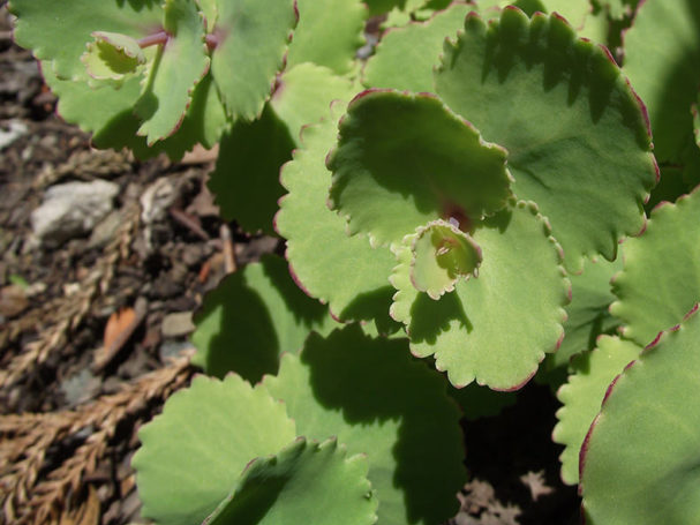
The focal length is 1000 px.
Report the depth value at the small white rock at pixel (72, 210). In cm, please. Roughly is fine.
22 centimetres
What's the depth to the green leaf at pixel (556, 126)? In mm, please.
136 millimetres
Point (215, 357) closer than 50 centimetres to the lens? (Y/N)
Y
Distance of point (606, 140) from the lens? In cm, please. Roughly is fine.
13 centimetres
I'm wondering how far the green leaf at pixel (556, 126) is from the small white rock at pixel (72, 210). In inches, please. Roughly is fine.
5 inches
